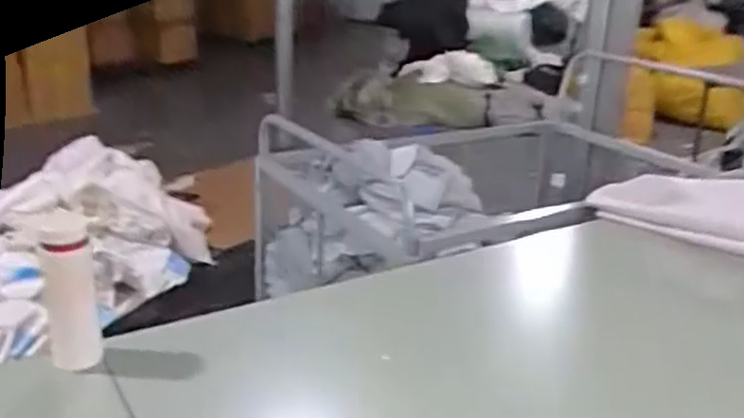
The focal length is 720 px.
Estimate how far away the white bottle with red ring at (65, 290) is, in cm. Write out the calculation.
Endpoints: (59, 209), (78, 371)
True size ≈ 22.3 cm
Size in pixels = √((78 − 59)² + (371 − 209)²) = 163 px
Distance = focal length × true size ÷ size in pixels = 720 × 22.3 ÷ 163 = 98.5 cm
